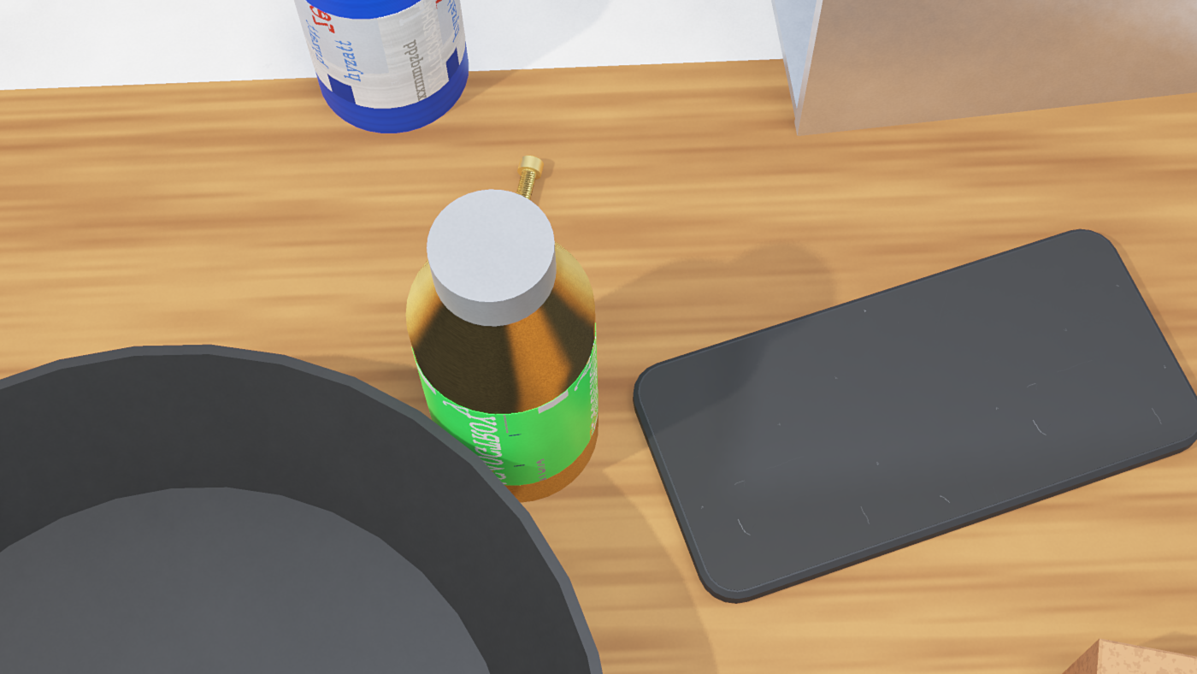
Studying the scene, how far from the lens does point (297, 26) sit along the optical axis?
54.4cm

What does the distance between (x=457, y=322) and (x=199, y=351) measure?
94 mm

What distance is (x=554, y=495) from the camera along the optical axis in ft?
1.546

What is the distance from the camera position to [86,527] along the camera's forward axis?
1.524 feet

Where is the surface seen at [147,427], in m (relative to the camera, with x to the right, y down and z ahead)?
(-0.128, 0.026, 0.456)

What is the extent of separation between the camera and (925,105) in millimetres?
515

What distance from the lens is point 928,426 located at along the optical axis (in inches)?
18.52

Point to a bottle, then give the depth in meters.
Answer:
[507, 341], 0.388 meters

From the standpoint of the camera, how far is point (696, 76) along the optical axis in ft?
1.749

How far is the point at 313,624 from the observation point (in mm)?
452

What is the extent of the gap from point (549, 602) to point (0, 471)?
0.161m

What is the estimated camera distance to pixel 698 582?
46.0cm

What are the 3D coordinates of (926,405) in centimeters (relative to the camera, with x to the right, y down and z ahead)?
(9.6, 2.0, 47.3)

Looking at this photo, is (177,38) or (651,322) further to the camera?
(177,38)

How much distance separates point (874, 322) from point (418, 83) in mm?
160

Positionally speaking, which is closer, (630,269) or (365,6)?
(365,6)

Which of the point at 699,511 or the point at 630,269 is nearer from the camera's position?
the point at 699,511

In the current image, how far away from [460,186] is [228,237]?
75 mm
